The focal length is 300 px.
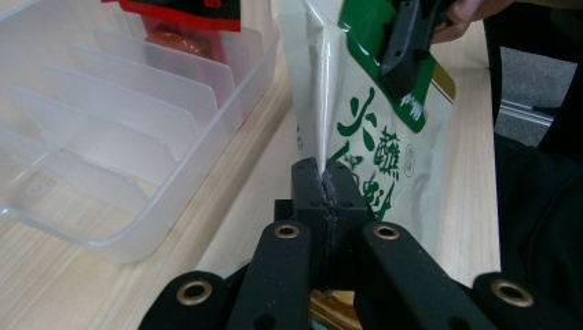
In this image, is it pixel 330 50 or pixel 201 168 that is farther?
pixel 201 168

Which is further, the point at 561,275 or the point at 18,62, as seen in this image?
the point at 561,275

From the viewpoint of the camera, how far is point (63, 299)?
0.177m

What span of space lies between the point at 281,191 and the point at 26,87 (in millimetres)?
192

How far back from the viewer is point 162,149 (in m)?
0.174

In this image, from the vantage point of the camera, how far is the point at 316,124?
101mm

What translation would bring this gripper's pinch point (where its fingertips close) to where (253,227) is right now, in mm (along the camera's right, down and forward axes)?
(-36, 36, 94)

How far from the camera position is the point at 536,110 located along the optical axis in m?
1.189

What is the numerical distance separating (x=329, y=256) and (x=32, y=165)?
0.232m

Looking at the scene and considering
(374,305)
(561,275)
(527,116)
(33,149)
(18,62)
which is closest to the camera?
(374,305)

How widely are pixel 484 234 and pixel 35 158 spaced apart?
30.7 cm

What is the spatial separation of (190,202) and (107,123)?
7.5cm

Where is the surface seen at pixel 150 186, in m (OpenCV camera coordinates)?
(-0.103, 0.015, 0.217)

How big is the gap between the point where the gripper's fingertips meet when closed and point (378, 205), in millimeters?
61

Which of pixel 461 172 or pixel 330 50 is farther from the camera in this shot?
pixel 461 172

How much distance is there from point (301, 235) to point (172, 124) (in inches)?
6.21

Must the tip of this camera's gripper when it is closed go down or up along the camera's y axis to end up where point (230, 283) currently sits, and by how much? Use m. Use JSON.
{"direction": "down", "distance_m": 0.017}

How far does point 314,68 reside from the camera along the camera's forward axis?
0.099m

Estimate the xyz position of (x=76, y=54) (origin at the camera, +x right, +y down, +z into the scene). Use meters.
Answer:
(-0.166, -0.086, 0.228)

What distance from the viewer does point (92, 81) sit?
200 millimetres

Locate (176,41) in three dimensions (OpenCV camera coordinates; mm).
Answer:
(-88, -94, 226)

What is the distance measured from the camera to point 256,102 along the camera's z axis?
27.6cm

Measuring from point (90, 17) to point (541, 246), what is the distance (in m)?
0.409

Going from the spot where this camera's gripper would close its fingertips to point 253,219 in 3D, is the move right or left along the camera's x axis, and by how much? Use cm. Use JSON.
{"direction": "left", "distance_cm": 3.6}

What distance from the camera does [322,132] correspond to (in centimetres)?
10.0

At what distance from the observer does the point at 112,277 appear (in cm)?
18.5

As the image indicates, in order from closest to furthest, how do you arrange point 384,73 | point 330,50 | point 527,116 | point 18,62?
point 330,50
point 384,73
point 18,62
point 527,116
